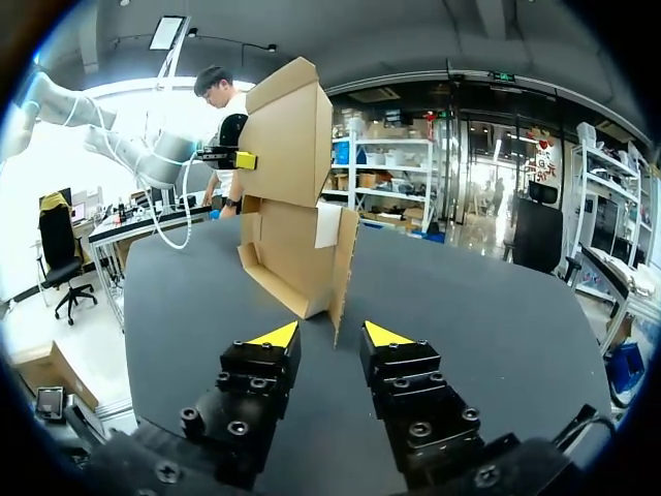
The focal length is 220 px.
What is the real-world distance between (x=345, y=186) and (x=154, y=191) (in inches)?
105.88

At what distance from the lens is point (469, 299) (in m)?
0.292

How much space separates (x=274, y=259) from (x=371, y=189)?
277.3 centimetres

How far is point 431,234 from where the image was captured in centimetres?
252.4

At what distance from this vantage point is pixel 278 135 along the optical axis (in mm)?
245

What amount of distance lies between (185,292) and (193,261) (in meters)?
0.139

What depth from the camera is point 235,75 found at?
7.924ft

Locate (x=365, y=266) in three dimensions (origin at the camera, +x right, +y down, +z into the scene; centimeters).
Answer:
(6.2, 3.5, 41.8)

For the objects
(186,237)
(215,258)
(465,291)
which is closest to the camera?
(465,291)

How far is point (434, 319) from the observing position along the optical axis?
0.827ft

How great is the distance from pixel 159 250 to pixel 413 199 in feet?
8.688

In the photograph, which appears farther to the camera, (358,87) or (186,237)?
(358,87)

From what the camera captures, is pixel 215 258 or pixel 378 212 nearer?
pixel 215 258

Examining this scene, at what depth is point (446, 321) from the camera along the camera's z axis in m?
0.245

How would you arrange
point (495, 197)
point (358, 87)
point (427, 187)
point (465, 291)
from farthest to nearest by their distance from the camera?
point (495, 197) > point (358, 87) > point (427, 187) > point (465, 291)

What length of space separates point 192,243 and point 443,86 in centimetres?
434.0

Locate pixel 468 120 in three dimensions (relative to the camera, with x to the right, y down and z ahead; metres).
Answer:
(2.760, -2.599, 3.226)

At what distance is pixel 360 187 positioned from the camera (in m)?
3.101

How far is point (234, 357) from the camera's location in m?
0.072

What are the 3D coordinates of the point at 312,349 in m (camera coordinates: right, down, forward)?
(-0.021, 0.106, 0.210)

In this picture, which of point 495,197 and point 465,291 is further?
point 495,197

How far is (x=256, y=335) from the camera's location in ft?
0.735

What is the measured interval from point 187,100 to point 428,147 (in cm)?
351.4
